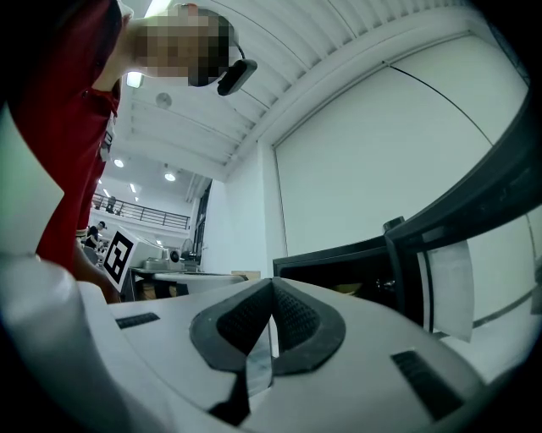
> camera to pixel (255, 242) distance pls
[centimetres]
about 125.8 centimetres
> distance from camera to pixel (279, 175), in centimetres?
about 158.9 centimetres
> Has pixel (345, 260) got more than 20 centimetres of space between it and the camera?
yes
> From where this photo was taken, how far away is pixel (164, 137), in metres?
about 1.619 metres
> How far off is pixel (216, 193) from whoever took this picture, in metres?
about 2.768 metres
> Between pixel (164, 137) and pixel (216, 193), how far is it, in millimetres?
about 1539 millimetres
